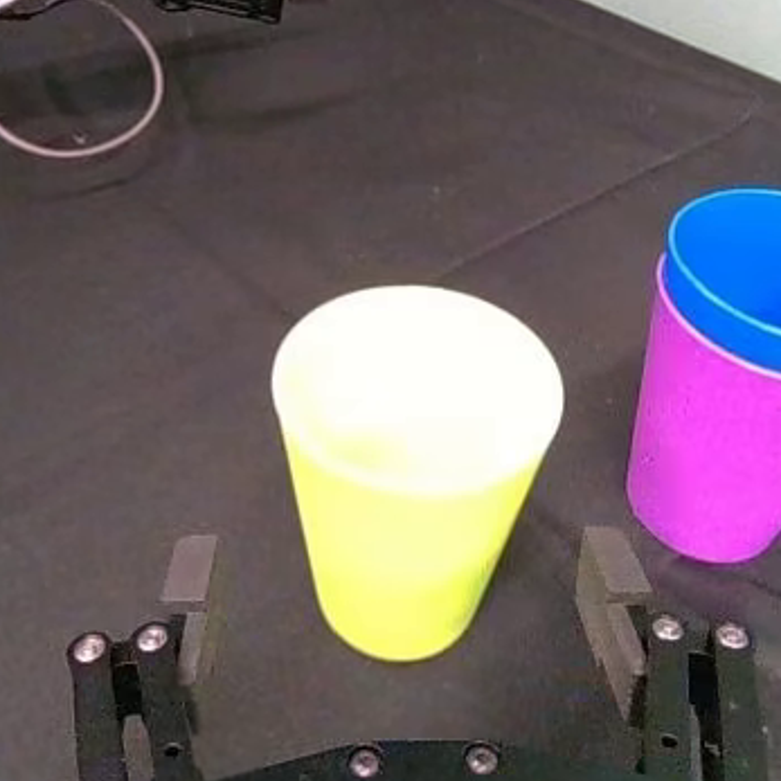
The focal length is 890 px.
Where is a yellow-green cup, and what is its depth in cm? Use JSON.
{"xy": [417, 395], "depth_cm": 22.6}
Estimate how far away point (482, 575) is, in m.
0.212
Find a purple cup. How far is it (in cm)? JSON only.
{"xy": [737, 440], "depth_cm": 21.6}
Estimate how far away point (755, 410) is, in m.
0.208
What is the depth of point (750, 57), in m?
0.800
